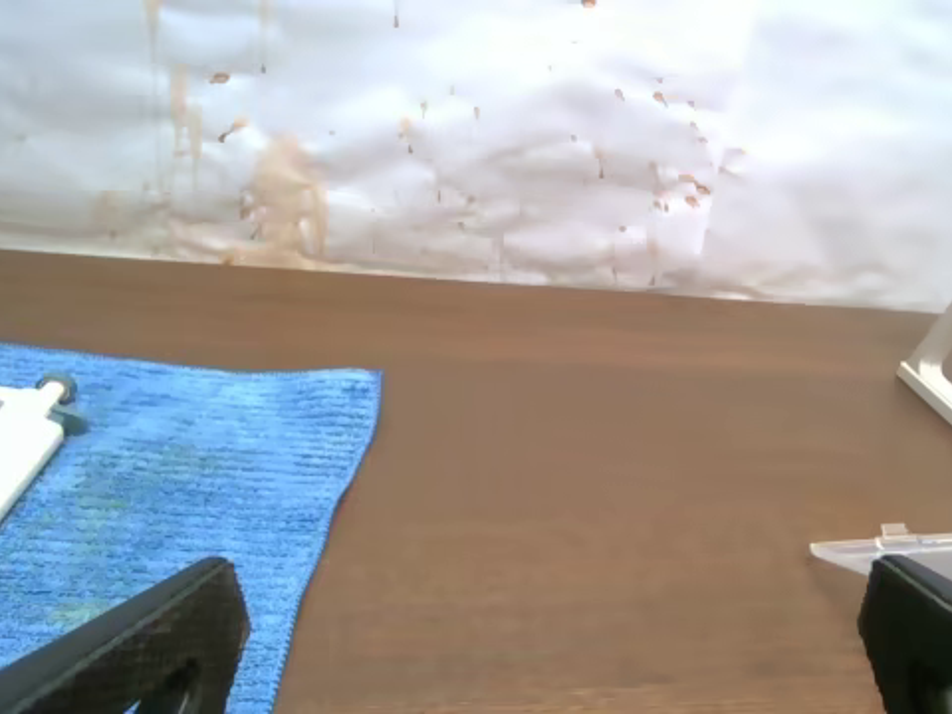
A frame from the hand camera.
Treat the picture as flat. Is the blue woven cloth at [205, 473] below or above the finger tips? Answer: Above.
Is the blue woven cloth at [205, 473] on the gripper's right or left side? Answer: Left.
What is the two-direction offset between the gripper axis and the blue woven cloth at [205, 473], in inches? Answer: Left: 7.6 in; down: 5.4 in.
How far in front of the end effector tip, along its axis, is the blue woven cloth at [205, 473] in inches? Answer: 7.9 in.
